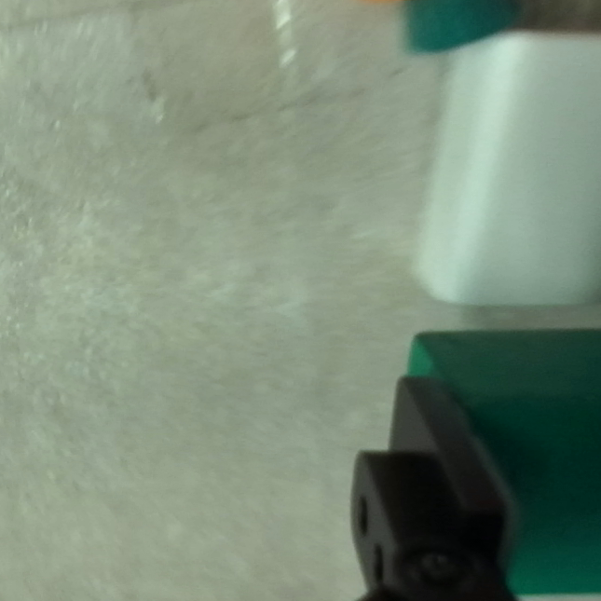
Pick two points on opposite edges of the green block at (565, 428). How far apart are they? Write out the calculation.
Actual span ≈ 4.4 cm
Edge pixels: (564, 330), (567, 593)
Span in pixels = √((567 − 564)² + (593 − 330)²) = 263 px
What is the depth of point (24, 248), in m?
0.214
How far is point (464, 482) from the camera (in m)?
0.126
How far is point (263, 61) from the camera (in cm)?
19.9
